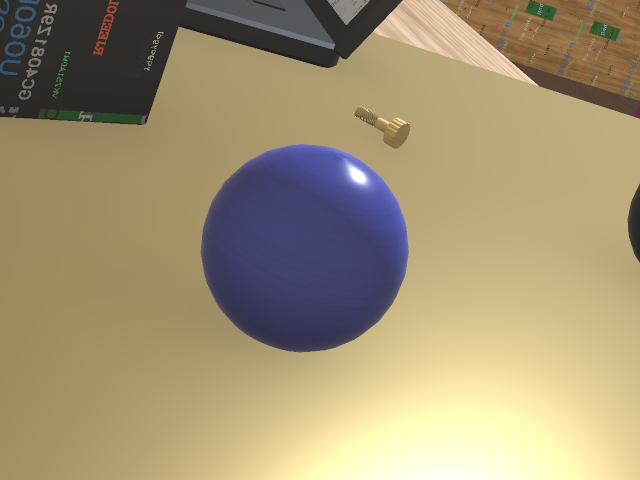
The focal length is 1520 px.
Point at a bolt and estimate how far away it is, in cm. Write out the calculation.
Location: (390, 131)
Edge pixels: (356, 110), (406, 138)
Apparent size = sqrt((406 - 356)^2 + (138 - 110)^2) = 57 px
Real size: about 2.5 cm
Depth = focal length * real size / apparent size = 1520 * 2.5 / 57 = 66.7 cm
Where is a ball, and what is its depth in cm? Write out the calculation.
Location: (304, 248)
Edge pixels: (201, 248), (408, 248)
Apparent size = 408 - 201 = 207 px
Real size: about 5.5 cm
Depth = focal length * real size / apparent size = 1520 * 5.5 / 207 = 40.4 cm
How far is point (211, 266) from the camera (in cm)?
40.3
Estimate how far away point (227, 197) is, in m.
0.401
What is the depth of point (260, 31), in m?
0.689
